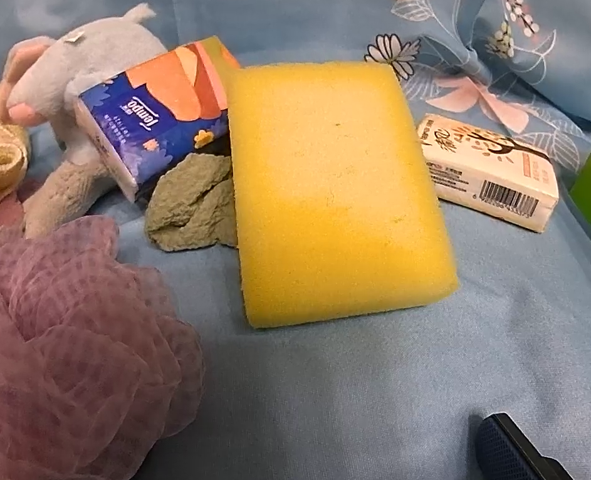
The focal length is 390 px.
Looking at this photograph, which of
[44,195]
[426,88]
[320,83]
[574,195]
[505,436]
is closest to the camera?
[505,436]

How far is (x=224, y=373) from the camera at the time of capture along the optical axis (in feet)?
0.376

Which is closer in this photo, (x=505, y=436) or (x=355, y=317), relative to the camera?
(x=505, y=436)

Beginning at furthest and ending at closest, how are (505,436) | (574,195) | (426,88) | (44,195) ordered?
(426,88), (574,195), (44,195), (505,436)

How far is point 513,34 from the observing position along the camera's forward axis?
245mm

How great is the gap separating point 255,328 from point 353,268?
0.041 meters

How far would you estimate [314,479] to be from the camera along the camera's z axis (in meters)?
0.090

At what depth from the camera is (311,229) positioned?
0.366ft

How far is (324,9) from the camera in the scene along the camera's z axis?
0.810 feet

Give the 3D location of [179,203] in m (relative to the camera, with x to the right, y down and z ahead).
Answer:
(-0.044, -0.015, 0.144)

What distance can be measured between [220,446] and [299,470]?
2.4 cm

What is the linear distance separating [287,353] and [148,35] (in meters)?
0.177

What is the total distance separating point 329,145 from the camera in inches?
4.72

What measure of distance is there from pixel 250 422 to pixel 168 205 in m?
0.086

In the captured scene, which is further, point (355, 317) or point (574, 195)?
point (574, 195)

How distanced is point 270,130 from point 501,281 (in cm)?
10.4

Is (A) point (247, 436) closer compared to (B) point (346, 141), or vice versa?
(A) point (247, 436)

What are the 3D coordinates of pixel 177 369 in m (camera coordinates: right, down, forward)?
(-0.029, 0.031, 0.087)

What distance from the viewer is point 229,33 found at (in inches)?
10.28

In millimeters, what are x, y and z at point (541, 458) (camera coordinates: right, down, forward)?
(60, 51, 68)

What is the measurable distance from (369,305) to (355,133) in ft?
0.181

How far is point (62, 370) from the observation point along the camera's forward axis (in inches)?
2.72

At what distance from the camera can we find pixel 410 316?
127 mm
